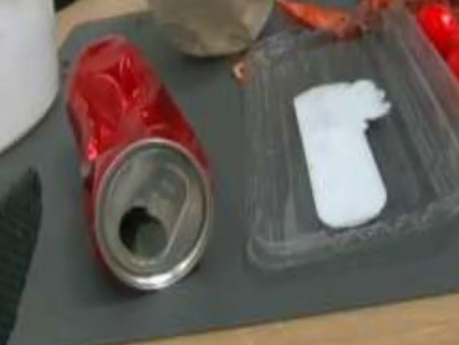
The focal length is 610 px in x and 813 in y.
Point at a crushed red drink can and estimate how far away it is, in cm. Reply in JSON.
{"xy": [148, 189], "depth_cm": 26.9}
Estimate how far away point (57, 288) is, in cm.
29.2
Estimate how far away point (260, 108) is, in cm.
38.0
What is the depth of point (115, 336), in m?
0.260
